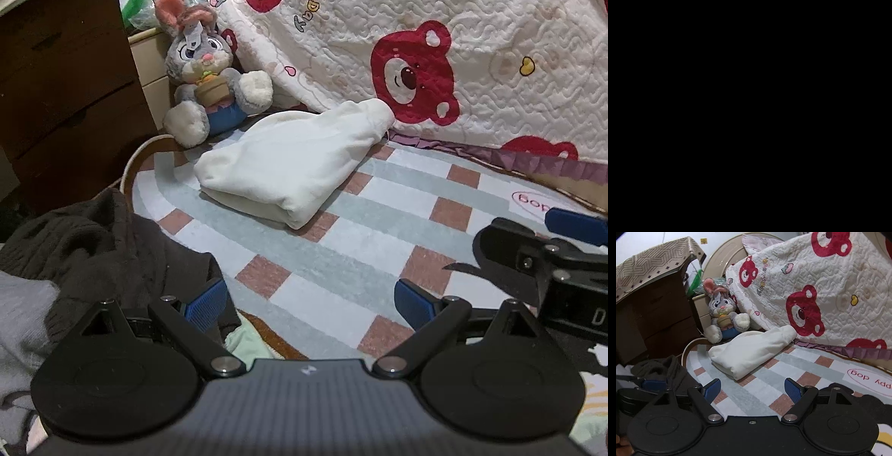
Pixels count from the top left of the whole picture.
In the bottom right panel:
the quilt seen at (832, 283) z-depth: 383 millimetres
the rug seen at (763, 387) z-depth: 440 millimetres
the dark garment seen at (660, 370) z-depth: 390 millimetres
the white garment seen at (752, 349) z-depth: 560 millimetres
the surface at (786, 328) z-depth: 645 millimetres
